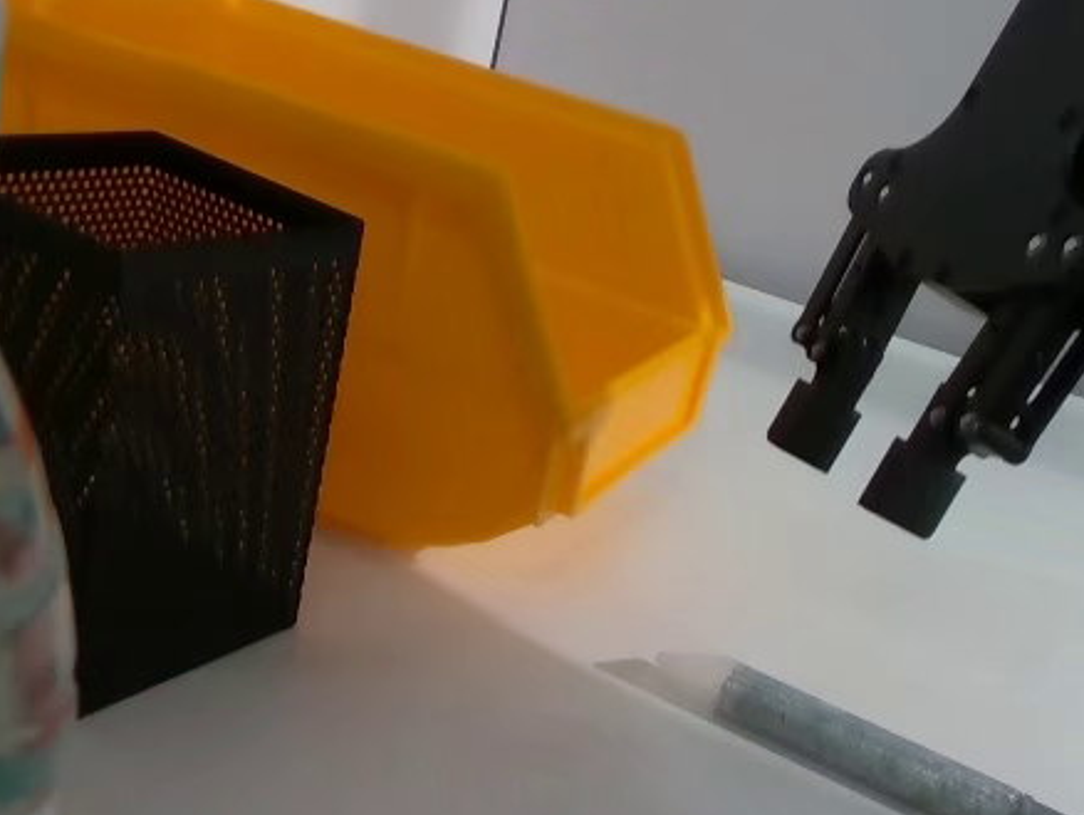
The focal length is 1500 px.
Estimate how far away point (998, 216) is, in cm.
35.2
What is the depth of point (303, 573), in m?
0.384
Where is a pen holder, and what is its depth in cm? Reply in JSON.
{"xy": [159, 288], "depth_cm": 30.2}
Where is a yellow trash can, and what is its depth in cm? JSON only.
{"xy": [538, 325], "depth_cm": 39.0}
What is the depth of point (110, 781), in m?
0.314
